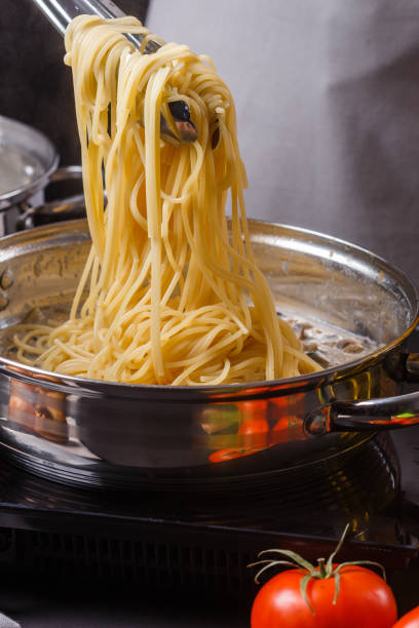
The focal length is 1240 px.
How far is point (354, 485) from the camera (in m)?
0.630
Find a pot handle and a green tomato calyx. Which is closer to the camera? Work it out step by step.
Pot handle: at (55, 205), depth ≈ 92.3 cm
Green tomato calyx: at (310, 567), depth ≈ 57.6 cm
Comparison: 57.6 < 92.3
Closer to the camera: green tomato calyx
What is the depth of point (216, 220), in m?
0.678
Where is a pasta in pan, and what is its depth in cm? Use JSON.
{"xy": [160, 231], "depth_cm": 66.9}
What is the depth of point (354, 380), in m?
0.615
